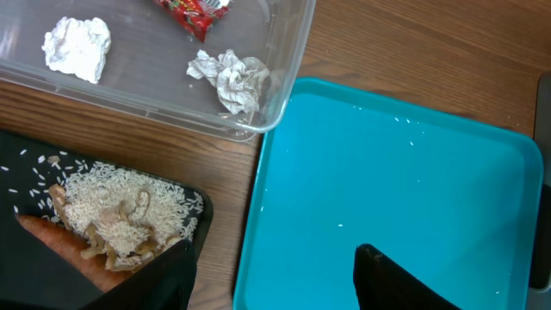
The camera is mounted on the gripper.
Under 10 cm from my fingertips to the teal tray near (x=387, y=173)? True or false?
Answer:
False
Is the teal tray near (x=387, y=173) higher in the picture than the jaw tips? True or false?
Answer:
True
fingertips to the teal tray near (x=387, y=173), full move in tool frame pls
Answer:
14.3 cm right / 10.4 cm down / 24.1 cm forward
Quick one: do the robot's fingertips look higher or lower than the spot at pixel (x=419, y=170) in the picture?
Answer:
Lower
